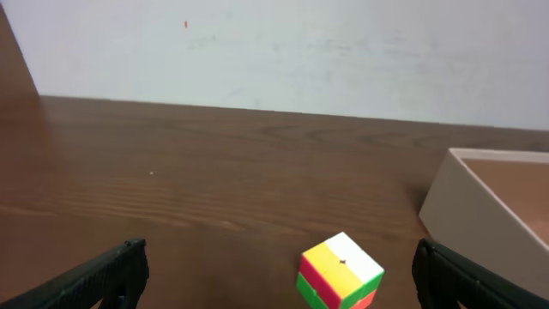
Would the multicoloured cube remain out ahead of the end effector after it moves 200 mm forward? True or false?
false

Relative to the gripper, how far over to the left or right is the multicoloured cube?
Best guess: 51 mm to the right.

